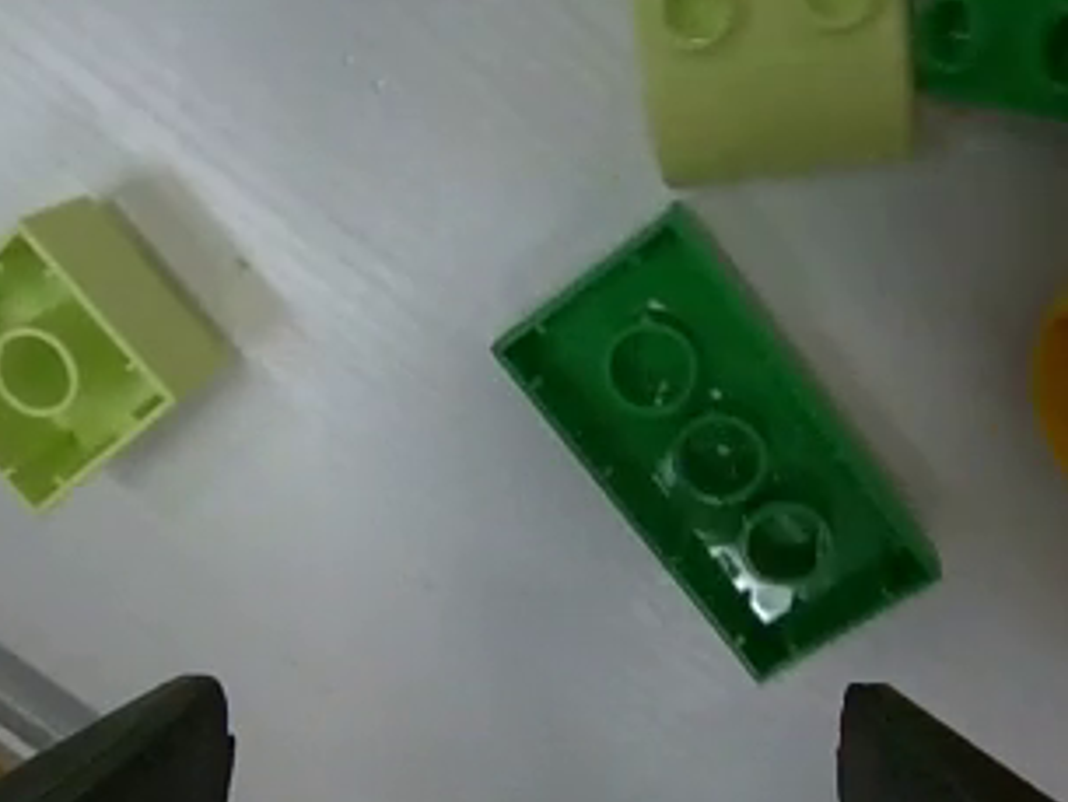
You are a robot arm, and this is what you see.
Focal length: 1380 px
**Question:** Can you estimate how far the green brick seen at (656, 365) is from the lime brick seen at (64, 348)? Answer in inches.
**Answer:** ~3.2 inches

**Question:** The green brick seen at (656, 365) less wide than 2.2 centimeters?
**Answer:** nope

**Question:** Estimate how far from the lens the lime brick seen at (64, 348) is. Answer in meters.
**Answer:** 0.189 meters.

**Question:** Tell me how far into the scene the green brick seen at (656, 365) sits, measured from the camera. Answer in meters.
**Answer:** I'd estimate 0.191 meters.

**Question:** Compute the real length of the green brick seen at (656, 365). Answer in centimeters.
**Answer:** I'd guess 6.2 centimeters.

